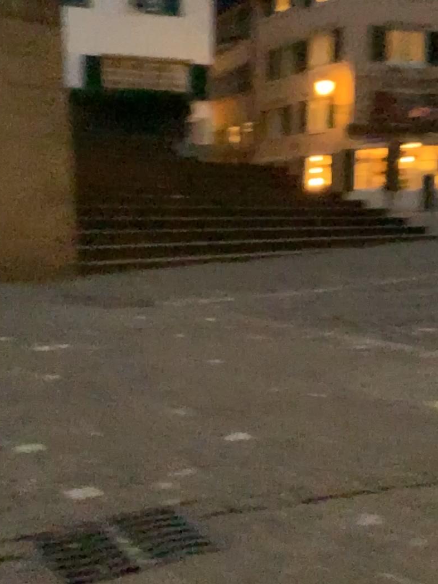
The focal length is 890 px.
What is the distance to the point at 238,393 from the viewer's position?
420 cm

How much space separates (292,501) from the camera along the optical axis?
283 centimetres

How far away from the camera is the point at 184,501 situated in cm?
287

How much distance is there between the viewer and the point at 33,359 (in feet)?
15.6

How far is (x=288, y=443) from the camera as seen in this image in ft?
11.4

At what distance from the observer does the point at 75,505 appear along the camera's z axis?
2838mm

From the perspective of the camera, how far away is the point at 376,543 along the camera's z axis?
7.99ft
